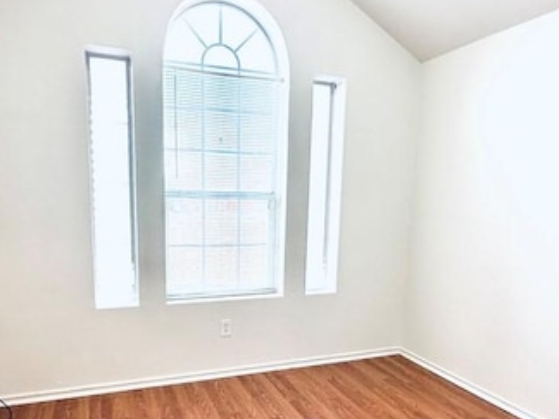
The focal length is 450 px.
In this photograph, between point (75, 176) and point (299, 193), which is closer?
point (75, 176)

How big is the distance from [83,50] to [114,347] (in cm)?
177

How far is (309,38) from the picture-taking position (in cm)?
325

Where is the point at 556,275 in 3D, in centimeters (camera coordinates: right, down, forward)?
(150, 38, 246)

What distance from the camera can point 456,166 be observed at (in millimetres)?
3209

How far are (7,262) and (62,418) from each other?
3.09 feet

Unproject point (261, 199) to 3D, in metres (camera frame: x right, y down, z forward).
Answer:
(-0.14, -0.05, 3.26)

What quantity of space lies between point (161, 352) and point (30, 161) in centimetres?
140

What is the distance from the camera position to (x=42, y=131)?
8.49 feet

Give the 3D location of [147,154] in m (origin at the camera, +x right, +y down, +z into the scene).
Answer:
(-0.82, -0.32, 2.82)

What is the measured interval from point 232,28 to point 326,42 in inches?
25.7

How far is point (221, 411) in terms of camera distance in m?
2.52

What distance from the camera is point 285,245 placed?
3.20 m

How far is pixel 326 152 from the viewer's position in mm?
3458

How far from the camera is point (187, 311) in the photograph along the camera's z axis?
2926mm

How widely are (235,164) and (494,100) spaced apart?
5.51 ft

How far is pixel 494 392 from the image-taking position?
2761mm

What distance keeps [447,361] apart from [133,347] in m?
2.19

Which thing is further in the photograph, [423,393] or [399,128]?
[399,128]

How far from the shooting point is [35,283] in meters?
2.57
